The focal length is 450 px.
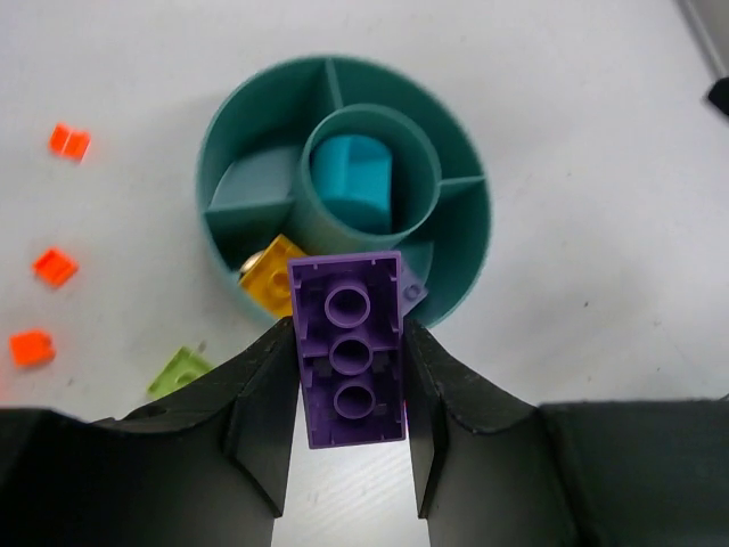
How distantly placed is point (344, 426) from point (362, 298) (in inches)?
1.67

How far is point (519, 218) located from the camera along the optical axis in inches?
14.06

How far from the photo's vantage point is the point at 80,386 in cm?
24.5

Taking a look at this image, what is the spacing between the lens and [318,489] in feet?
0.892

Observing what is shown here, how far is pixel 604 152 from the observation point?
40.0 cm

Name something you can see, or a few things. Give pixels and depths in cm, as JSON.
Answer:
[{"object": "yellow brick", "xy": [270, 276], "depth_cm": 20.7}, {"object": "round teal dish", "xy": [468, 217], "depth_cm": 25.2}, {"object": "purple brick", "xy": [349, 353], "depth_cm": 14.0}]

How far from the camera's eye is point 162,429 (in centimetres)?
5.9

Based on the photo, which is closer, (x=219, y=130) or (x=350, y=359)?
(x=350, y=359)

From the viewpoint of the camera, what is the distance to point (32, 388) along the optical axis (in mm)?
239

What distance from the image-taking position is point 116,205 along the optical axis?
0.270 meters

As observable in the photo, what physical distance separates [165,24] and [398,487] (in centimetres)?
34.7

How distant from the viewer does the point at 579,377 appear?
34.4cm

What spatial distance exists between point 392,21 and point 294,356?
1.081 ft

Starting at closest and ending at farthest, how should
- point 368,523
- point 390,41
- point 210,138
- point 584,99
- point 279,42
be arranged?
point 210,138
point 368,523
point 279,42
point 390,41
point 584,99

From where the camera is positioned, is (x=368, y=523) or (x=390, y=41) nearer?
(x=368, y=523)

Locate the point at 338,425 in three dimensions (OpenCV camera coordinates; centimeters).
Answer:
(-0.9, 4.7, 14.3)

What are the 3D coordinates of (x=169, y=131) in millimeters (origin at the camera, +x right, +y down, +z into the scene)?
(-129, -96, 288)

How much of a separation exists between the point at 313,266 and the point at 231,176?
163 millimetres
